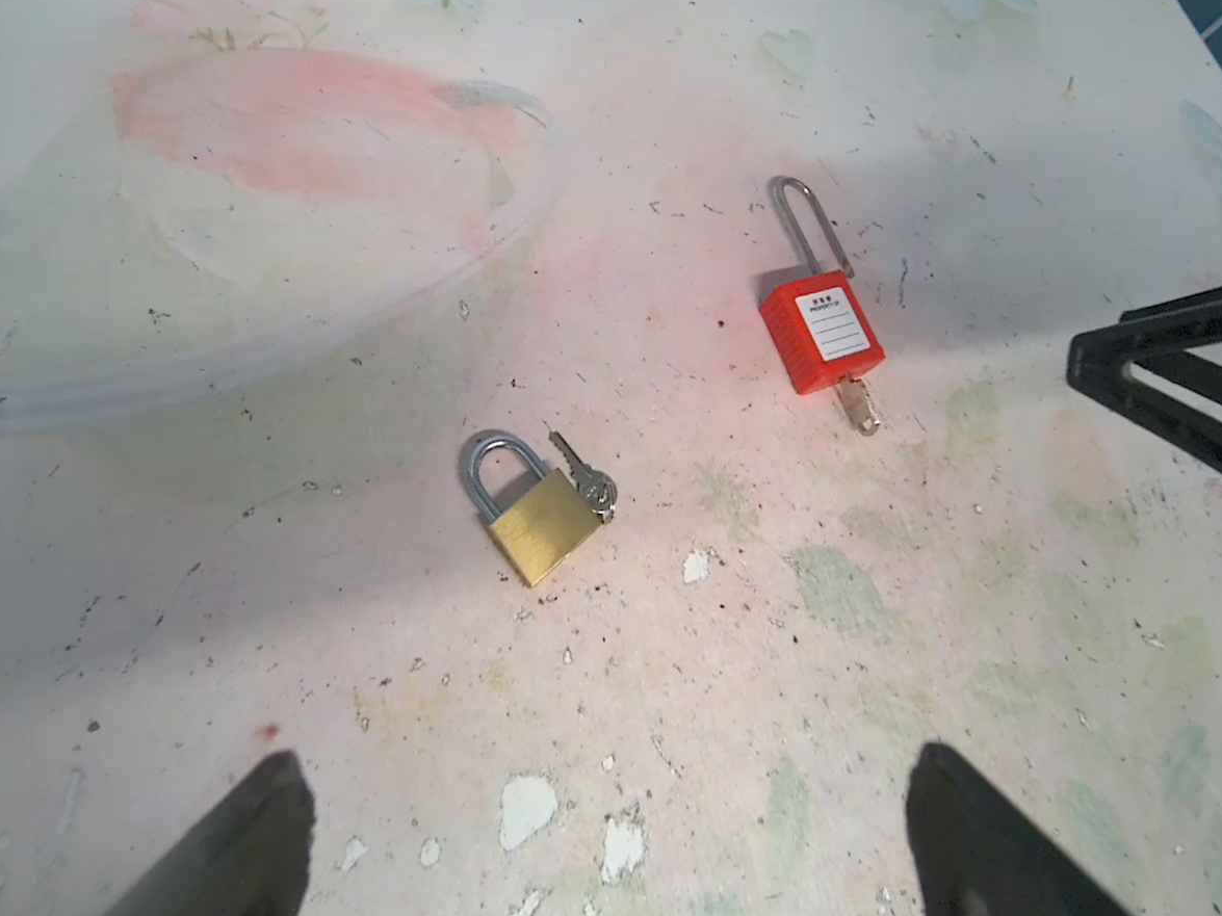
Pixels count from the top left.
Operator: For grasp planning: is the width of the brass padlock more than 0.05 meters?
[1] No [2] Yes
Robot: [1] No
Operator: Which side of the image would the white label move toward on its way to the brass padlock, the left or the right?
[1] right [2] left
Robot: [2] left
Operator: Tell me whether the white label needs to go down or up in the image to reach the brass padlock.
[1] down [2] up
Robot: [1] down
